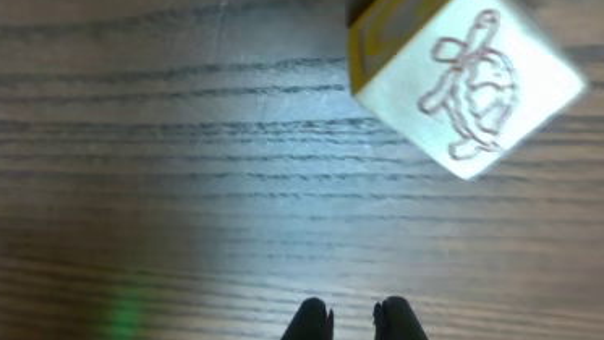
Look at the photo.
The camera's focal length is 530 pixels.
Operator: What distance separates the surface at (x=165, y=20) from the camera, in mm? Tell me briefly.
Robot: It's 115 millimeters away.
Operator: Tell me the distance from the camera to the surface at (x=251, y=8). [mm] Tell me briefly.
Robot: Its depth is about 112 millimeters.
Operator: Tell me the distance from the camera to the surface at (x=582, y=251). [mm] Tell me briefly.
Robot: The surface at (x=582, y=251) sits about 154 millimeters away.
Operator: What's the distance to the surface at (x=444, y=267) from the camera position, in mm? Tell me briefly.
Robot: About 160 millimeters from the camera.
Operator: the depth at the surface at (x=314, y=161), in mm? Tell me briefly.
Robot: Looks like 137 millimeters.
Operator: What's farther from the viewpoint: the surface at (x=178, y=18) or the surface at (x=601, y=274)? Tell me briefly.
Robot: The farther one is the surface at (x=601, y=274).
